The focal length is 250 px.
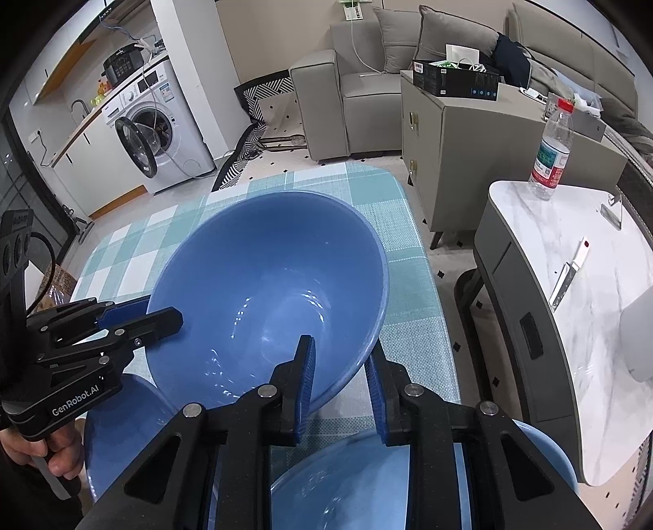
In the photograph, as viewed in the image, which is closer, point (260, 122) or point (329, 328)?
point (329, 328)

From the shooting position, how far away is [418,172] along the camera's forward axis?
0.689m

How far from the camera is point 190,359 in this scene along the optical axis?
0.486 ft

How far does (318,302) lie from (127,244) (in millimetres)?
424

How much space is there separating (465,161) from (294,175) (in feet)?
1.260

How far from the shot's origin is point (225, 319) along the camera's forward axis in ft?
0.624

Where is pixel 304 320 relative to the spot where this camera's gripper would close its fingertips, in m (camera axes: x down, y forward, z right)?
(-0.006, 0.063, -0.027)

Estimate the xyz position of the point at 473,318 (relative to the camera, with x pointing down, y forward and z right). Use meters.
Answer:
(0.106, 0.629, 0.384)

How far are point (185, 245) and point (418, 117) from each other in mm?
664

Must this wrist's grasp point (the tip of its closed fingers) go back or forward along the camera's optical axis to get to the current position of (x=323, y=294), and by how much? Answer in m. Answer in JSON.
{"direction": "forward", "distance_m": 0.061}

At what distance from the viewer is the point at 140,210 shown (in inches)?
52.71

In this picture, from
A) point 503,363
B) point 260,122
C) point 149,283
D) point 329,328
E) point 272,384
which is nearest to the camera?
point 272,384

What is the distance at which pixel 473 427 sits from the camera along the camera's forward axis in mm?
61

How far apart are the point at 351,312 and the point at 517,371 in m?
0.405

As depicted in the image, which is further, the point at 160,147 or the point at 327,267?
the point at 160,147

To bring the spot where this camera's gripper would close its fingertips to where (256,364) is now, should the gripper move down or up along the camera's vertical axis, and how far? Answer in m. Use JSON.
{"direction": "down", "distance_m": 0.028}

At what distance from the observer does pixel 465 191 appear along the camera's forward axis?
0.532 m

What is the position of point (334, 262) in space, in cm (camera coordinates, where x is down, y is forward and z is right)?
(-1.3, 17.9, -0.3)

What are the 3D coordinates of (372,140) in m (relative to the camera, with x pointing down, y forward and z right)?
(-0.650, 1.021, 0.160)

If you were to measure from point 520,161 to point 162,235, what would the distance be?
0.757 meters

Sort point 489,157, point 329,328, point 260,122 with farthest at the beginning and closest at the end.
point 260,122, point 489,157, point 329,328

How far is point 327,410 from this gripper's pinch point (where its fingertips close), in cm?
7.6

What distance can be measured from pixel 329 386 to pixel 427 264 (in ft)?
0.548

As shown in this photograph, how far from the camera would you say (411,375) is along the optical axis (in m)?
0.178

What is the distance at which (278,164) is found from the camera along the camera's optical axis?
1222 millimetres

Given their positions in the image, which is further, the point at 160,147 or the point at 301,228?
the point at 160,147

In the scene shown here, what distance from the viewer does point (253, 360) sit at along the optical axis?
18.1 centimetres
